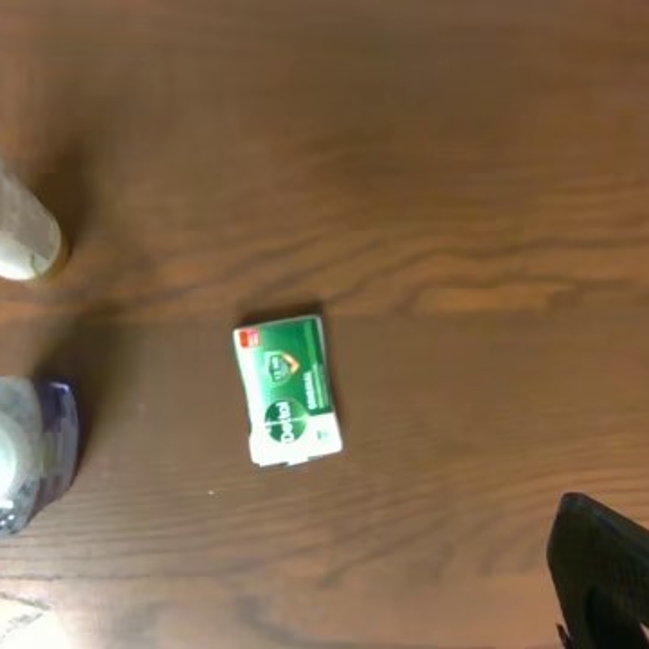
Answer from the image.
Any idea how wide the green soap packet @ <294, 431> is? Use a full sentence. A gripper closing on the green soap packet @ <294, 431> needs an opening of about 2.0 inches.
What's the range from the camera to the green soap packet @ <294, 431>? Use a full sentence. From where the picture was taken, the green soap packet @ <294, 431> is about 14.3 inches away.
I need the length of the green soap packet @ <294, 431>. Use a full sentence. The actual length of the green soap packet @ <294, 431> is close to 3.5 inches.
